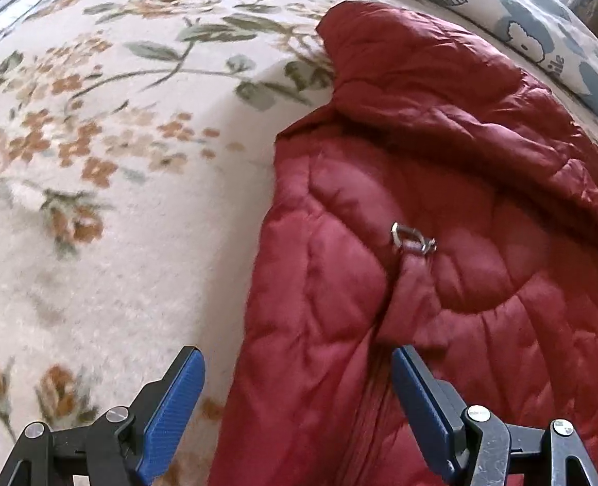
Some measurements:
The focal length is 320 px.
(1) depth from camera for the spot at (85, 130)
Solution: 19.9 centimeters
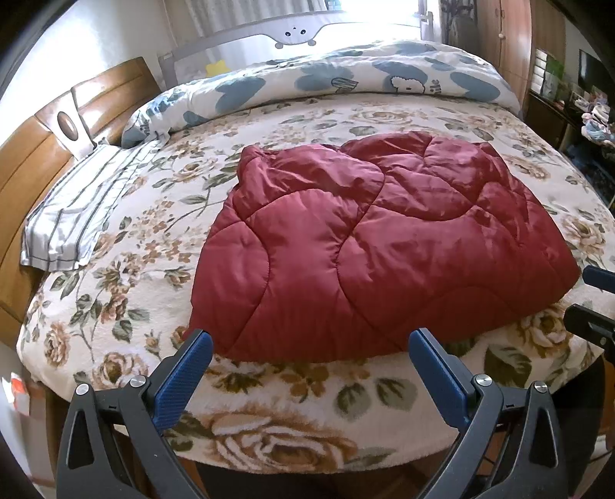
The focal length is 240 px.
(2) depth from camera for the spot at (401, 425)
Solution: 18.6 centimeters
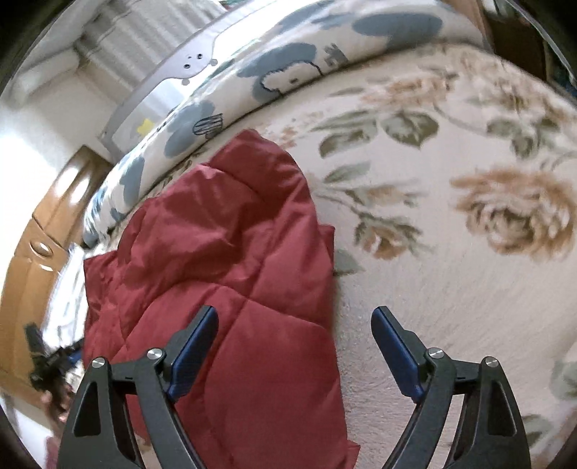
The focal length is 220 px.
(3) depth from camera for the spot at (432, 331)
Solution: 12.7 centimeters
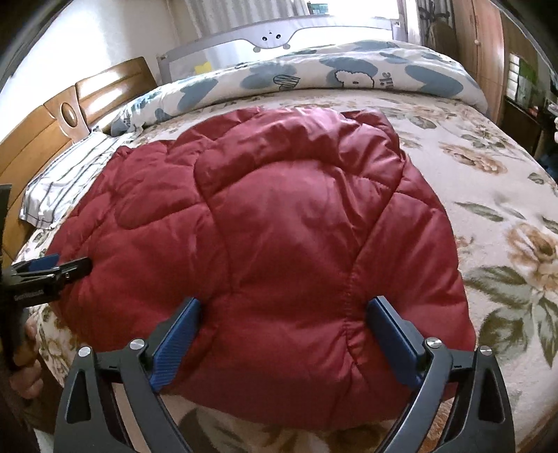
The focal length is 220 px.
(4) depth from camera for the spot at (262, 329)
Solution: 9.6 centimeters
